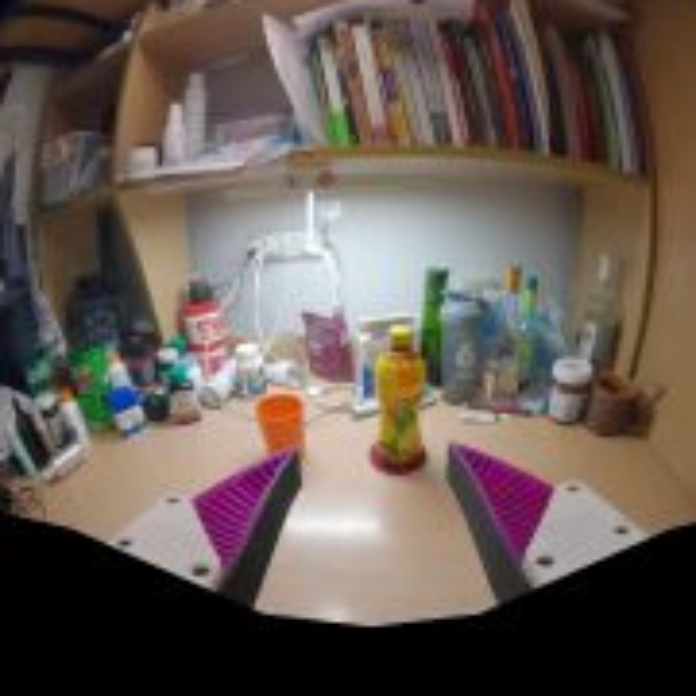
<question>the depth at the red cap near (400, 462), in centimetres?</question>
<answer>48.7 centimetres from the camera.</answer>
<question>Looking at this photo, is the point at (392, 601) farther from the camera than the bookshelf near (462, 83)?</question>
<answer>Nope</answer>
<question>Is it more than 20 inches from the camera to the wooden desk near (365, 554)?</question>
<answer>Nope</answer>
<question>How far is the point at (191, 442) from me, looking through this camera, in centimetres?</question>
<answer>The depth is 55.2 centimetres.</answer>
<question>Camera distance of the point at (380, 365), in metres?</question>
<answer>Around 0.436 metres.</answer>
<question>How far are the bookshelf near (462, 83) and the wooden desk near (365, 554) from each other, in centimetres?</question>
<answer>About 68.8 centimetres, straight-line.</answer>
